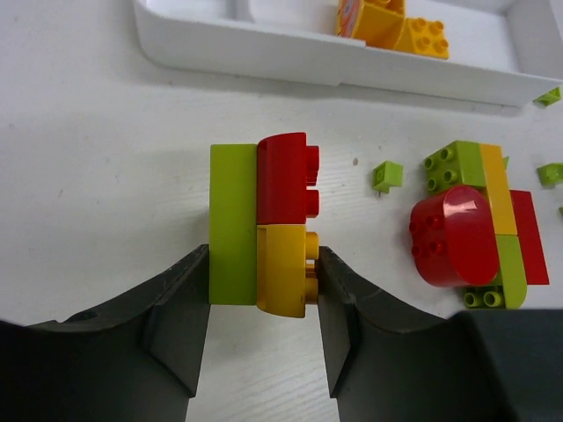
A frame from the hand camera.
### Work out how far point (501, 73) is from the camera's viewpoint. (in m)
Seen from the camera, point (501, 73) lies at a depth of 0.249 meters.

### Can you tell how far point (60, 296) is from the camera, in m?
From the viewpoint of this photo, point (60, 296) is 0.169 meters away.

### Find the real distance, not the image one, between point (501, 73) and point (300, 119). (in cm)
The estimated distance from point (300, 119) to point (501, 73) is 15.4 centimeters.

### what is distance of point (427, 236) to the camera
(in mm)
The camera sees point (427, 236) at a depth of 221 millimeters.

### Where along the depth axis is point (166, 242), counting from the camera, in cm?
Measured from the camera, point (166, 242) is 19.0 centimeters away.

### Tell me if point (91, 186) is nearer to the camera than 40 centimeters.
Yep.

